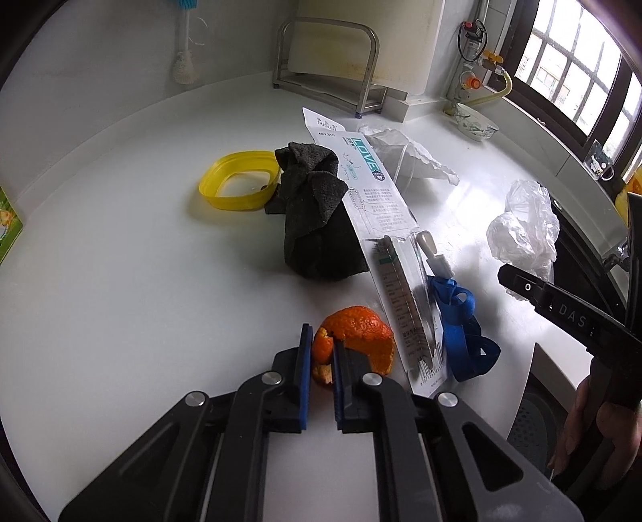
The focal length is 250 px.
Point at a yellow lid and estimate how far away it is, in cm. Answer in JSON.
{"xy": [250, 160], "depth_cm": 22.2}
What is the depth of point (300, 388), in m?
0.073
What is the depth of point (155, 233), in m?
0.175
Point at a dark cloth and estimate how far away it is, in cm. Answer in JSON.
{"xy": [322, 247], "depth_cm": 15.7}
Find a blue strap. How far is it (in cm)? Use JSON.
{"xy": [464, 343], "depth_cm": 14.0}
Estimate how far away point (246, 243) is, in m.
0.183
